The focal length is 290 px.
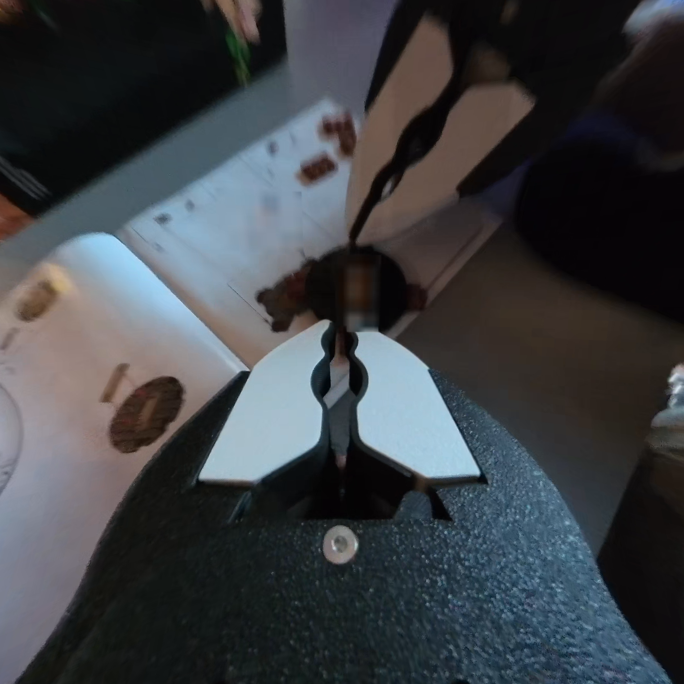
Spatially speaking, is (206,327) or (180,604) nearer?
(180,604)

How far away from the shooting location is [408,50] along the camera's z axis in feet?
0.43

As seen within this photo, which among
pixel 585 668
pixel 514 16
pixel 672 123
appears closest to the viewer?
pixel 585 668

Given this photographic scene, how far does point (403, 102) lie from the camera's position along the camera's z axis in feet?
0.45

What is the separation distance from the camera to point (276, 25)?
227mm

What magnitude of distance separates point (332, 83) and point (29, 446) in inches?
13.09

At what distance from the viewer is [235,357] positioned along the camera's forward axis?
169 millimetres

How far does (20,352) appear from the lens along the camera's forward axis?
6.24 inches

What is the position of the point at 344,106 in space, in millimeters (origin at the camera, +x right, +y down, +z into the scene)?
(3, -198, 245)

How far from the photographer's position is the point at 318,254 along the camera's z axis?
7.74 inches

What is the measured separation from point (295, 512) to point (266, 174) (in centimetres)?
22.4

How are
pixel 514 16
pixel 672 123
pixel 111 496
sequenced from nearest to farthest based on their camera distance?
1. pixel 514 16
2. pixel 111 496
3. pixel 672 123

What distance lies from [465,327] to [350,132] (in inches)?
7.18

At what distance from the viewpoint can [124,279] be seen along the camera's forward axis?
0.561 feet

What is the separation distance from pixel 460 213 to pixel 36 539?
310 millimetres

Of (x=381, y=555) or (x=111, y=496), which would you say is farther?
(x=111, y=496)

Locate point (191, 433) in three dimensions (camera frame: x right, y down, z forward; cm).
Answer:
(-3.9, 2.4, 7.5)

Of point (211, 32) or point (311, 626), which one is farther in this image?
point (211, 32)

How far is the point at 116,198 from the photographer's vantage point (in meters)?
0.20

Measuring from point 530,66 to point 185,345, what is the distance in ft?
0.67

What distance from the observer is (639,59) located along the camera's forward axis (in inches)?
6.23

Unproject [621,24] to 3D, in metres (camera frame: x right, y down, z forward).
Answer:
(0.100, -0.113, 0.105)

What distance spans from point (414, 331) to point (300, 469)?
0.14 meters
